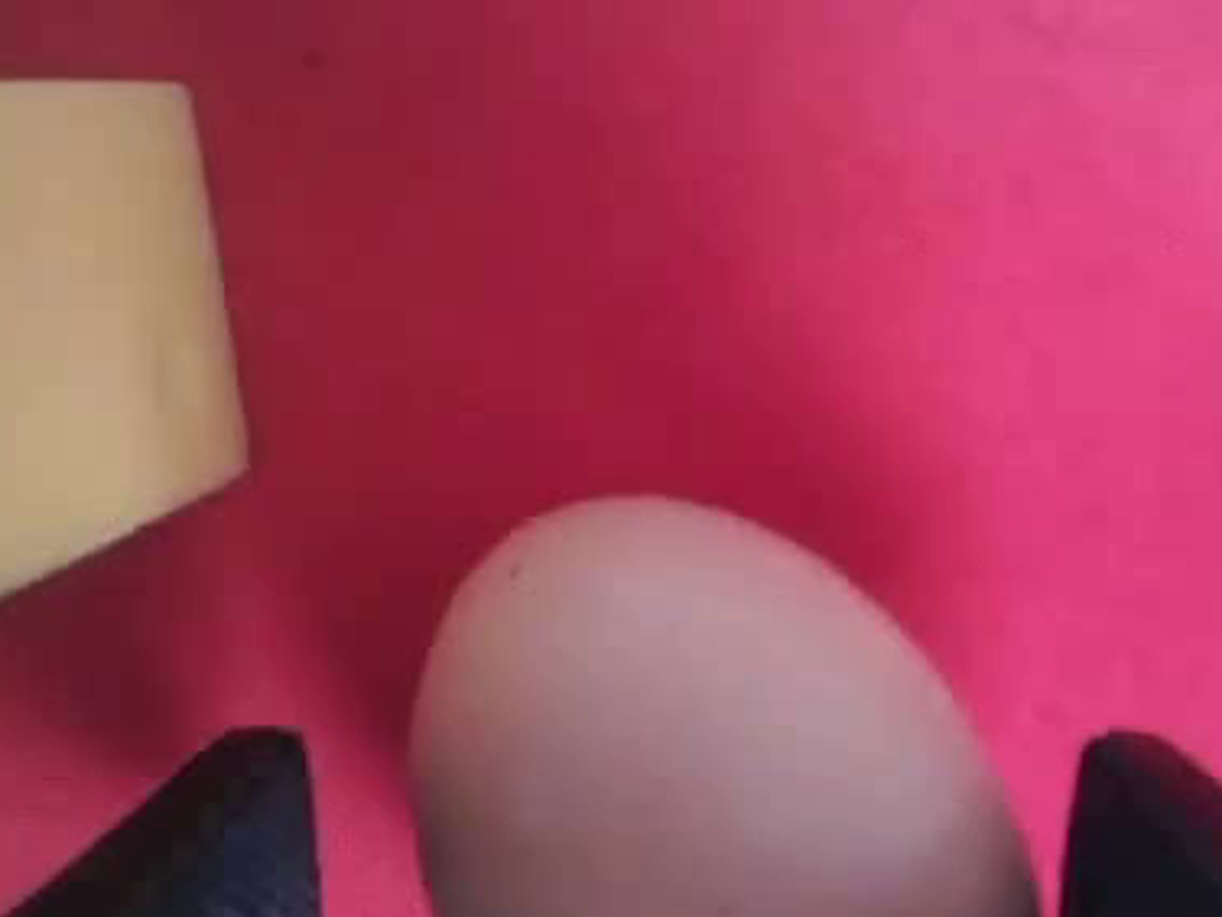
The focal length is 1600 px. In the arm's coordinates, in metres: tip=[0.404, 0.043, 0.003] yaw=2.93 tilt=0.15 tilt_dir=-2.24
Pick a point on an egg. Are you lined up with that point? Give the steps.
Egg: at (726, 860)
Where the gripper would land: (705, 852)
Error right in the picture ≈ 0.000 m
Error up in the picture ≈ 0.010 m
Picture right, in the arm's axes = (cos(yaw), sin(yaw)) = (cos(2.93), sin(2.93)) = (-0.978, 0.210)
Picture up, in the arm's axes = (-sin(yaw), cos(yaw)) = (-0.210, -0.978)
Move = error right × picture right + error up × picture up = 0.000 × (-0.978, 0.210) + 0.010 × (-0.210, -0.978) = (-0.002, -0.010) m
Target = tip + move = (0.404, 0.043) + (-0.002, -0.010) = (0.402, 0.033) m
Distance to move = √((-0.002)² + (-0.010)²) = 0.010 m
Lined up (within 0.02 m)? 0.010 < 0.02, so yes
